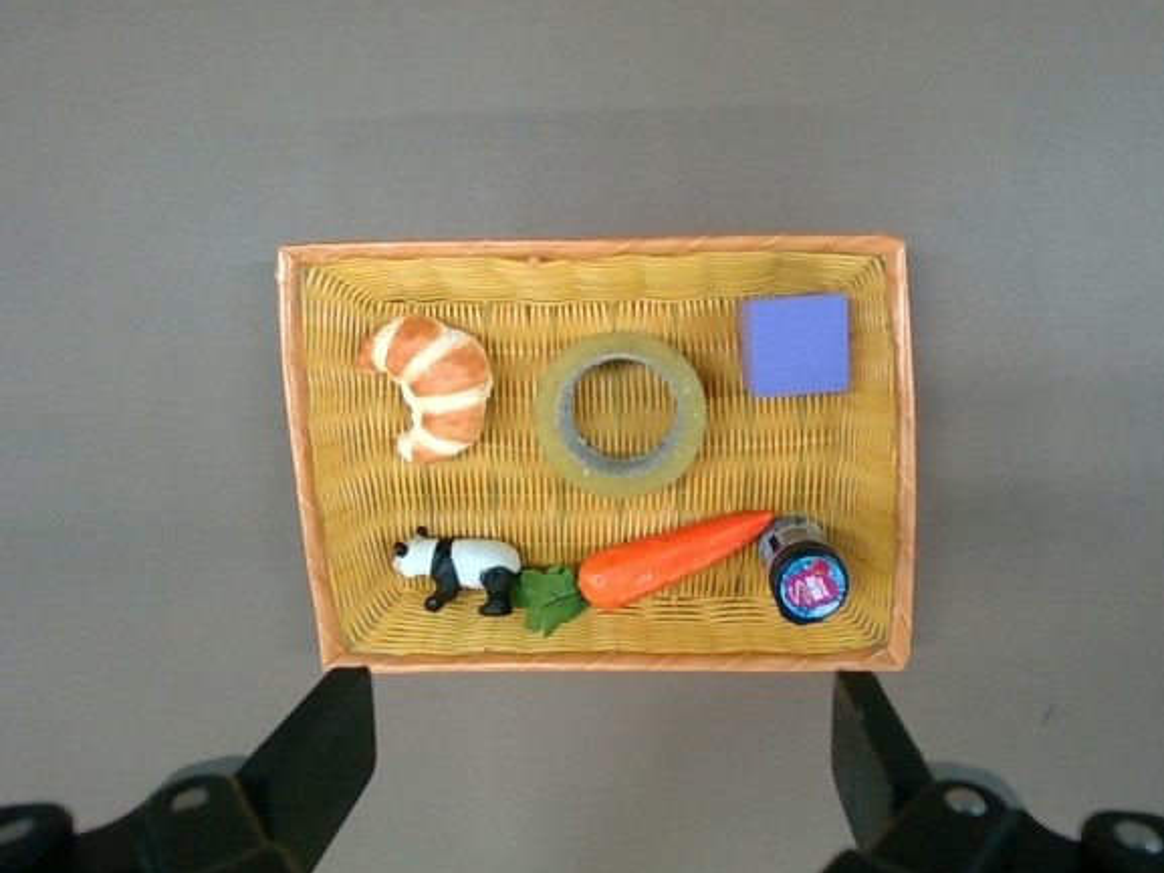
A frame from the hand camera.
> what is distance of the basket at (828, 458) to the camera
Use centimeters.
It's roughly 55.8 centimeters from the lens.
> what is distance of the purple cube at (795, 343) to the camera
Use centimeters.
It's roughly 48.7 centimeters from the lens.
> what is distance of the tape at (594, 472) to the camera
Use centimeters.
It's roughly 51.8 centimeters from the lens.
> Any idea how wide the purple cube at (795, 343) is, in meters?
Maybe 0.066 meters.
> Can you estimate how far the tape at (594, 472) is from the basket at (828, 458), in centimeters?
They're about 16.9 centimeters apart.
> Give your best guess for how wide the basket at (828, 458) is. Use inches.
Something like 11.0 inches.
